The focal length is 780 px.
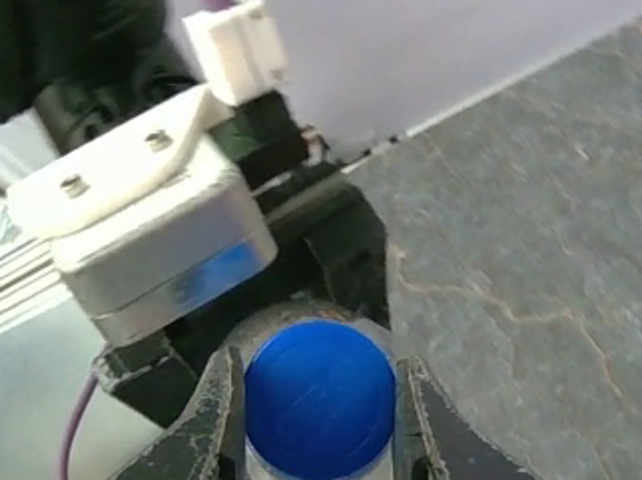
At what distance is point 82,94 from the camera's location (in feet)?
0.778

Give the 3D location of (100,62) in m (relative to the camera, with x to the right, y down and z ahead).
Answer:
(-0.062, -0.050, 0.225)

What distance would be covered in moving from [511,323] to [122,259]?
421mm

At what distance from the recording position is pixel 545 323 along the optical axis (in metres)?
0.521

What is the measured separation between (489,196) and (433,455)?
557 millimetres

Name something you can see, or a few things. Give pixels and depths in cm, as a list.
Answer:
- cap (318, 393): 14.0 cm

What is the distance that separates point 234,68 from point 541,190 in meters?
0.483

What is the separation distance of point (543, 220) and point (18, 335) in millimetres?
615

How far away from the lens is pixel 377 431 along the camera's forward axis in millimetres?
138

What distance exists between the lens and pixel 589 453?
0.443 m

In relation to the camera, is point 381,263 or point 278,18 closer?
point 381,263

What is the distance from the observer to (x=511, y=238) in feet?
1.936

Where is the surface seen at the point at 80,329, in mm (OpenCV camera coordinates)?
(-256, 96, 834)

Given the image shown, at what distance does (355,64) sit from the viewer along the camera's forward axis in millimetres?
782

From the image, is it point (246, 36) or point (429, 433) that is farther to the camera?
point (246, 36)

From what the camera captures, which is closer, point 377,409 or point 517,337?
point 377,409

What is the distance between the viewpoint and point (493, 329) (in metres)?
0.541

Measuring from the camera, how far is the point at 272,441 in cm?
13.7
